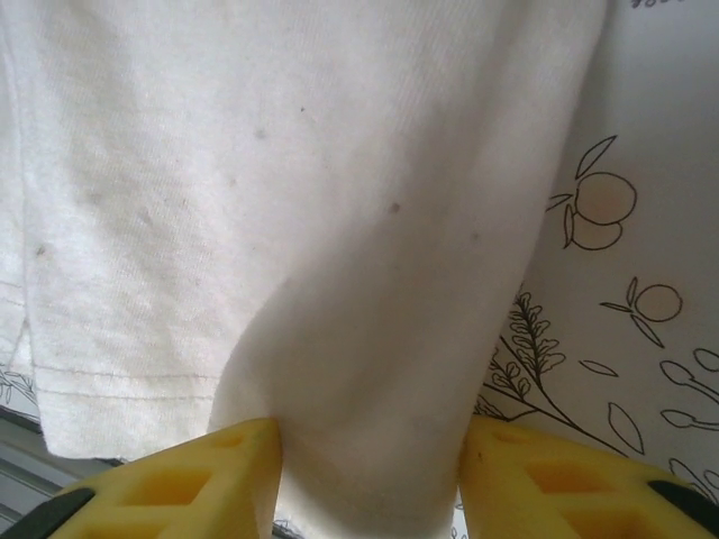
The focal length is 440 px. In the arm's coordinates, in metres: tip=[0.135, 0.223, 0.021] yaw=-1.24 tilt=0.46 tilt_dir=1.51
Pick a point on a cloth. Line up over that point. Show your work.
Cloth: at (281, 184)
Going straight down, the gripper lands at: (368, 436)
Error right in the image ~ -0.019 m
Error up in the image ~ 0.052 m
Image right, in the arm's axes = (cos(yaw), sin(yaw)) = (cos(-1.24), sin(-1.24)) = (0.325, -0.946)
Image up, in the arm's axes = (-sin(yaw), cos(yaw)) = (0.946, 0.325)
Move = error right * image right + error up * image up = -0.019 * (0.325, -0.946) + 0.052 * (0.946, 0.325) = (0.043, 0.035) m
Target = tip + move = (0.135, 0.223) + (0.043, 0.035) = (0.178, 0.258) m
Distance to move = sqrt(0.043**2 + 0.035**2) = 0.055 m
Already lined up (within 0.02 m)? 0.055 >= 0.02, so no
